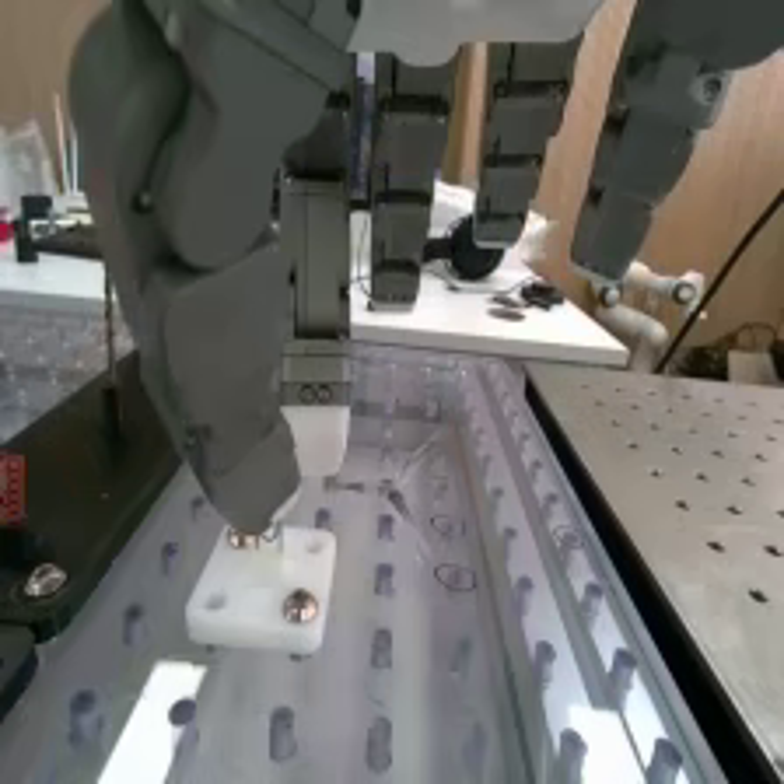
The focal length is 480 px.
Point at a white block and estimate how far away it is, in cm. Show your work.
Location: (239, 600)
Opposite edges: (200, 580), (329, 593)
Span in pixels = sqrt((329 - 200)^2 + (593 - 580)^2) = 130 px
Real span: about 3.9 cm
Depth = focal length * real span / span in pixels = 480 * 3.9 / 130 = 14.4 cm
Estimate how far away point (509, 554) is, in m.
0.181
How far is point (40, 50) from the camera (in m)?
2.337
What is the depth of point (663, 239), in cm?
266.0
